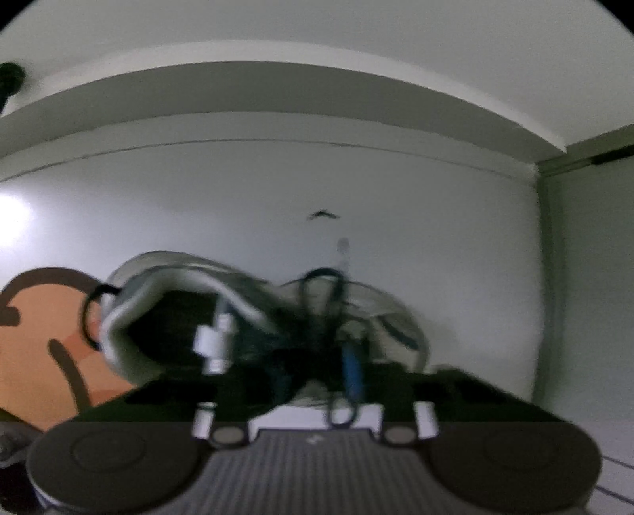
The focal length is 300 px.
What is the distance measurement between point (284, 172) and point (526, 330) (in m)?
0.398

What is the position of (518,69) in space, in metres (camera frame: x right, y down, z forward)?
(0.176, -0.182, 0.160)

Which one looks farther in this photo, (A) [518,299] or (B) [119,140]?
(A) [518,299]

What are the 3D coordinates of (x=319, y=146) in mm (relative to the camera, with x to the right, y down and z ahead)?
(2, -128, 267)

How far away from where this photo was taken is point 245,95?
216 mm

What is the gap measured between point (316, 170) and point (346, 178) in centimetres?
3.1

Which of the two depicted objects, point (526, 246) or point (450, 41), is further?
point (526, 246)

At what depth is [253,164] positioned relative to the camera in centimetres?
25.0

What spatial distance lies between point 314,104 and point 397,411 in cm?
26.6

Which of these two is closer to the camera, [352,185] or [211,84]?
[211,84]

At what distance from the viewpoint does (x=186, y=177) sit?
0.234 meters

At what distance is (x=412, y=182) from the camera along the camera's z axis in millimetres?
295

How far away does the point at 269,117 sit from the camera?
25.1cm

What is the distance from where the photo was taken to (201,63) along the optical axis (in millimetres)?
160

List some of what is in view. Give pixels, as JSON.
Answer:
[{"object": "blurry grey-and-white sneaker", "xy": [254, 317]}]

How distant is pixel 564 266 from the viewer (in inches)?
13.18

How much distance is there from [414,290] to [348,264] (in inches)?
3.13

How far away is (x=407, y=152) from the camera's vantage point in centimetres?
29.2
